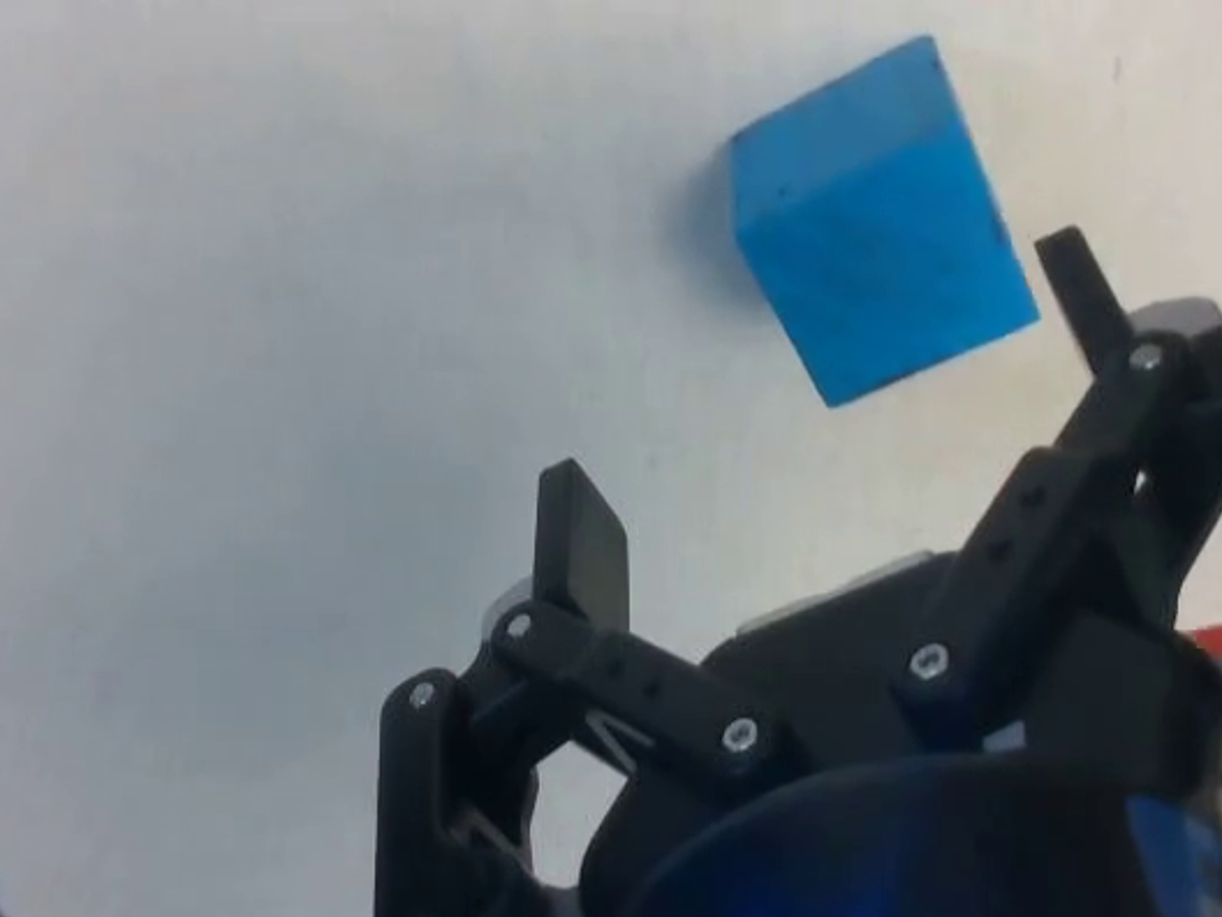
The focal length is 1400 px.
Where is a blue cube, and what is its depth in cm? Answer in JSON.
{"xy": [885, 221], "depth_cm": 28.3}
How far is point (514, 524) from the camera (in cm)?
40.3
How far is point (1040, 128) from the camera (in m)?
0.33
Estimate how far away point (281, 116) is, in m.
0.33
